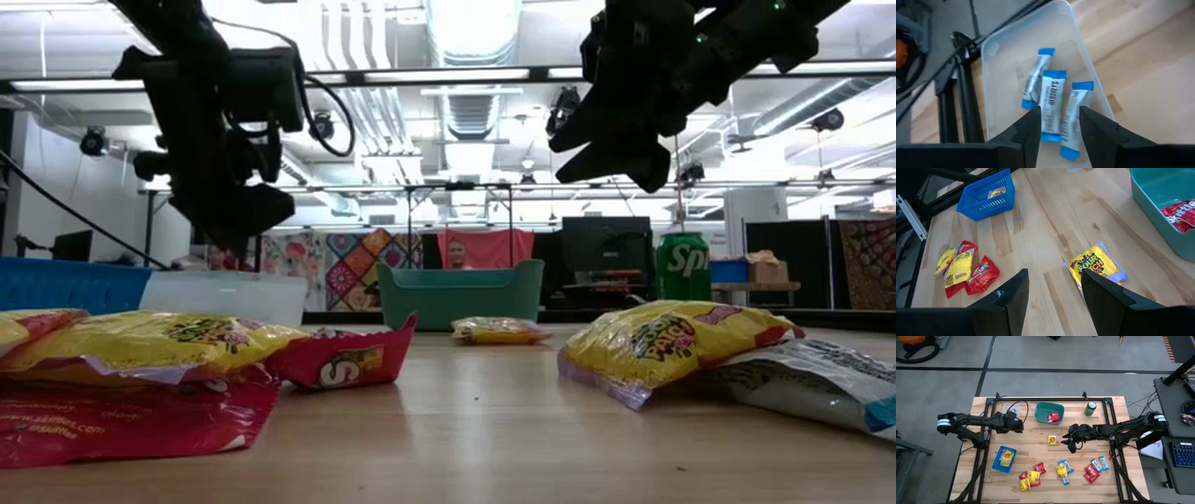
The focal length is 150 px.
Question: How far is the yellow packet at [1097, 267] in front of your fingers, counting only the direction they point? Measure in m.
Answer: 0.112 m along the approach axis.

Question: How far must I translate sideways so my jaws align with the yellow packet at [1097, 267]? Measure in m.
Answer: Roughly 0.068 m to the right for the yellow packet at [1097, 267].

